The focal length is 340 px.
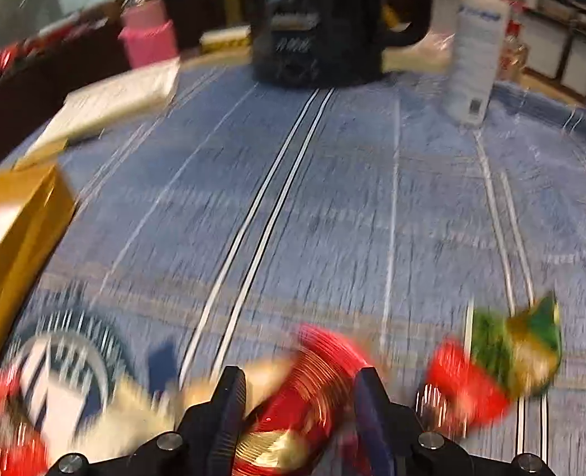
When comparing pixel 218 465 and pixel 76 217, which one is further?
pixel 76 217

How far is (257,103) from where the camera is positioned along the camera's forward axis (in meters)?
0.325

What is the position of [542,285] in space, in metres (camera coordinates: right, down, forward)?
(0.144, 0.022, 0.160)

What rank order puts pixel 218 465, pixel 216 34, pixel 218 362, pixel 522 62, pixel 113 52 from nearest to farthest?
pixel 218 465 < pixel 218 362 < pixel 522 62 < pixel 216 34 < pixel 113 52

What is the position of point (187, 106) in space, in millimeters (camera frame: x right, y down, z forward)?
(-110, -142, 336)

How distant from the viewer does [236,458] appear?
0.092 m

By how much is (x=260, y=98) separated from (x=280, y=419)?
31.0cm

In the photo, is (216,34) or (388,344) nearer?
(388,344)

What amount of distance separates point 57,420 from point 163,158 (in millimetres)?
209

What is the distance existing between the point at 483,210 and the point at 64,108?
1.754ft

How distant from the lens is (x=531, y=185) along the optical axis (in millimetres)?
222

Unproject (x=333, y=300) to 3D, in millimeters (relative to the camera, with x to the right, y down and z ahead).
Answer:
(20, 30, 162)

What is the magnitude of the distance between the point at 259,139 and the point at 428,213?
0.144 m

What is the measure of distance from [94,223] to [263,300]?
0.471 ft

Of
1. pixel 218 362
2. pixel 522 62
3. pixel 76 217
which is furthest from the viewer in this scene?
pixel 522 62

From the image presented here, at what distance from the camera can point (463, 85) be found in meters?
0.268

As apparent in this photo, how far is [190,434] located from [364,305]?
0.105 m

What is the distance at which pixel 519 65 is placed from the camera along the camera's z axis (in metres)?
0.286

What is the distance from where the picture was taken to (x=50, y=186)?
19.6cm

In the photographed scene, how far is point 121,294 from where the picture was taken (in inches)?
6.77

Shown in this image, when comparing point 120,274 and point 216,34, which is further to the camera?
point 216,34

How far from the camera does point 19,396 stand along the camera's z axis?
12.6 cm

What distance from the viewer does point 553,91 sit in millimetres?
476
